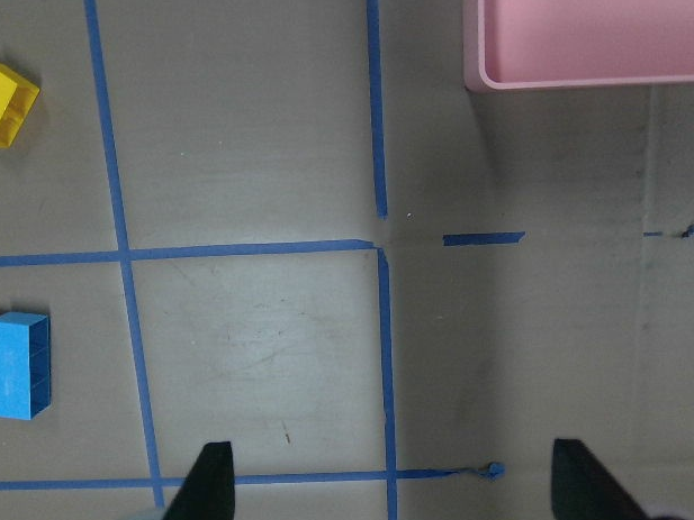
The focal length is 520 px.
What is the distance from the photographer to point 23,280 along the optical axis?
49.9 centimetres

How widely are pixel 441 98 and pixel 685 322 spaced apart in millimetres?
313

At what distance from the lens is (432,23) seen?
1.455ft

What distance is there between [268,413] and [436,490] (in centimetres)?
18.9

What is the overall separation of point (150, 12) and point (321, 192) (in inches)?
8.30

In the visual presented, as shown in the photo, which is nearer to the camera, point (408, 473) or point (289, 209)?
point (289, 209)

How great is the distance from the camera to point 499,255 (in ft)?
1.578

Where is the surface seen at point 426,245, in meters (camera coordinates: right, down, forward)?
(0.074, -0.014, 0.481)

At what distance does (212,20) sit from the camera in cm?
44.8

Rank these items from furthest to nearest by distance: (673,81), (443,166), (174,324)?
(174,324)
(443,166)
(673,81)

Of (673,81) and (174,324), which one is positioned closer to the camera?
(673,81)

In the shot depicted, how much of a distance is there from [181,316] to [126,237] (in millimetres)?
89

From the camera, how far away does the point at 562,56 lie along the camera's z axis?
44.3cm

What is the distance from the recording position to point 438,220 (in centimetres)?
47.6

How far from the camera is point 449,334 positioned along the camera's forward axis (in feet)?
1.630

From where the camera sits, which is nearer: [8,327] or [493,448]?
[8,327]

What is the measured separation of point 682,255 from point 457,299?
21.0cm

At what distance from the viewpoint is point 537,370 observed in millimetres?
501

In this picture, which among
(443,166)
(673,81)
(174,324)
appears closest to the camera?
(673,81)

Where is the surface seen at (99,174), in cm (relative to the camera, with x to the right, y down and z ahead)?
(-22.5, -7.8, 47.7)

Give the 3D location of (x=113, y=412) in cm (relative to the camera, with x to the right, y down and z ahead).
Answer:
(-23.3, 15.3, 52.3)

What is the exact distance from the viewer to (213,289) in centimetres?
49.5

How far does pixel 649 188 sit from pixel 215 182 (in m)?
0.392
